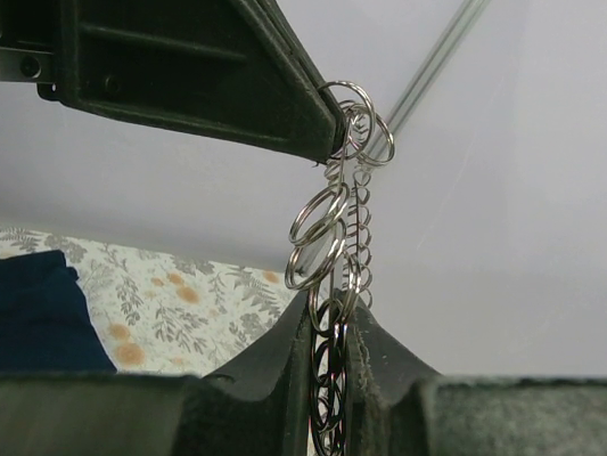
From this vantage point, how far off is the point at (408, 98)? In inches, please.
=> It's roughly 37.2 inches from the lens.
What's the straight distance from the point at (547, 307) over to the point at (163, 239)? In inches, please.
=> Around 27.7 inches, point to point.
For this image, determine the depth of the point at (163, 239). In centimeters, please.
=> 89.7 centimeters, roughly.
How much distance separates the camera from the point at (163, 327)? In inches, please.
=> I'd say 26.2 inches.
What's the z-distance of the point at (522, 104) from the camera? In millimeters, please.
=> About 773 millimeters.
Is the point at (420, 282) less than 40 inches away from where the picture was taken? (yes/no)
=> Yes
